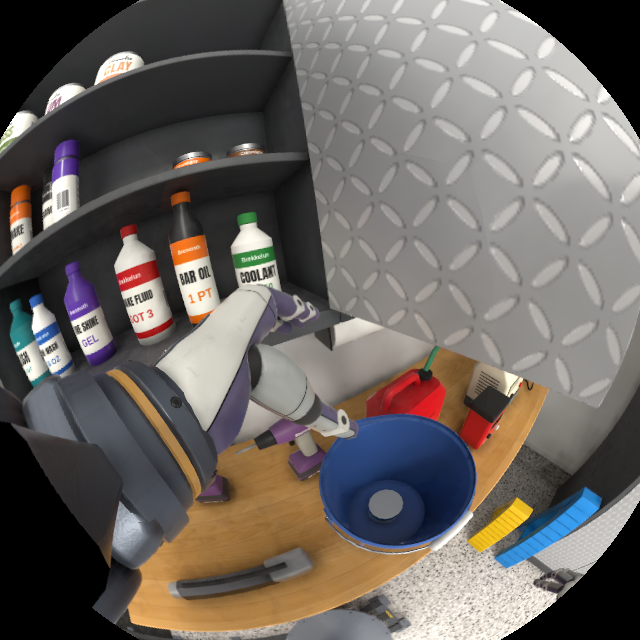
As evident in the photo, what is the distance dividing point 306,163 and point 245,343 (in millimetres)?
326

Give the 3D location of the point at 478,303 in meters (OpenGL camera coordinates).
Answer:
(0.128, 0.013, -0.147)

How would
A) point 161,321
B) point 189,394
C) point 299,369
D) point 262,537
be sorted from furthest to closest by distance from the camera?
point 262,537 > point 161,321 > point 299,369 > point 189,394

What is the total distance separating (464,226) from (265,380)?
6.81 inches

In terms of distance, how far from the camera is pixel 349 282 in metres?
0.272

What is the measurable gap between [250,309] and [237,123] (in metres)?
0.566

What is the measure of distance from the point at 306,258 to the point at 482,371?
660 mm

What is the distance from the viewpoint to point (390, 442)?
0.440 m

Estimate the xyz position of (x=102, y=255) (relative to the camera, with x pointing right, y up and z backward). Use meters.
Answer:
(-0.511, 0.152, -0.324)

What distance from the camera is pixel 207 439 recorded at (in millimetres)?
61

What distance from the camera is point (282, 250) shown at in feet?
1.738

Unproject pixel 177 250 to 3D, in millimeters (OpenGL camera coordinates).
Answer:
(-212, 103, -271)

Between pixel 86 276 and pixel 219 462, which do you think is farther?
pixel 219 462

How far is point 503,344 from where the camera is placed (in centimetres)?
13.6

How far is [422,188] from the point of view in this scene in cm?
15.0

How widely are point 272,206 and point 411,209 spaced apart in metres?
0.413

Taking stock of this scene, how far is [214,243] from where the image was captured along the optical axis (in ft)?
1.485

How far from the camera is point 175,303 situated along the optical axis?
0.450m

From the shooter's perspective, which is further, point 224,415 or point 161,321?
point 161,321

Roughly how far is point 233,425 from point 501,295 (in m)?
0.189

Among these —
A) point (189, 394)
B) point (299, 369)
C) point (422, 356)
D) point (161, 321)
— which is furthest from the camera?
point (422, 356)

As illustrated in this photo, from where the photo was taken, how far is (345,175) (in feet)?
0.687
